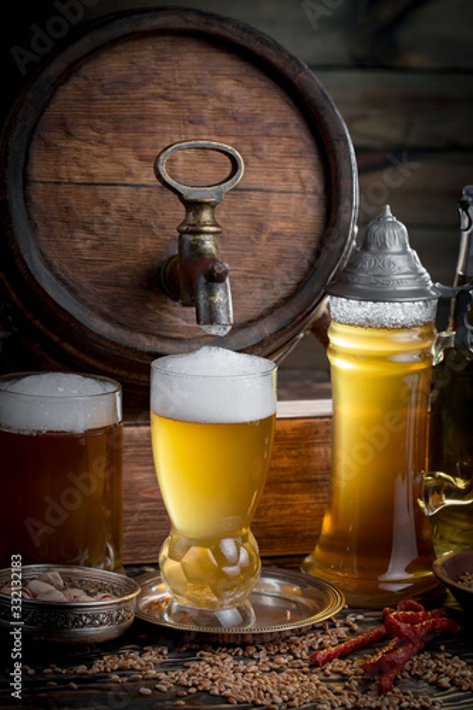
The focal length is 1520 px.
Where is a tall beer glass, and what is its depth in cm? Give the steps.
Position in the image: (210, 479)
Edges: (208, 626), (213, 348)
Span in the image = sqrt((213 - 208)**2 + (626 - 348)**2) = 278 px
Actual span ~ 18.2 cm
Distance from the camera = focal length * actual span / span in the image = 1520 * 18.2 / 278 = 99.5 cm
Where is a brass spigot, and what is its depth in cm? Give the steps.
Position in the image: (200, 243)
Edges: (196, 141), (208, 334)
Span in the image = sqrt((208 - 196)**2 + (334 - 141)**2) = 193 px
Actual span ~ 13.5 cm
Distance from the camera = focal length * actual span / span in the image = 1520 * 13.5 / 193 = 106.3 cm
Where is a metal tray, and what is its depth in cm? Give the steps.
Position in the image: (266, 599)
Edges: (137, 609), (344, 602)
Span in the image = sqrt((344 - 137)**2 + (609 - 602)**2) = 207 px
Actual span ~ 14.1 cm
Distance from the camera = focal length * actual span / span in the image = 1520 * 14.1 / 207 = 103.5 cm
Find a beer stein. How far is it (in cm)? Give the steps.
Position in the image: (379, 425)
Edges: (374, 607), (385, 209)
Span in the image = sqrt((385 - 374)**2 + (607 - 209)**2) = 398 px
Actual span ~ 27.7 cm
Distance from the camera = focal length * actual span / span in the image = 1520 * 27.7 / 398 = 105.8 cm
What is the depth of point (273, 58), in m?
1.124
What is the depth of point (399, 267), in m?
1.030
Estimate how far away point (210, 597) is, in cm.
100.3
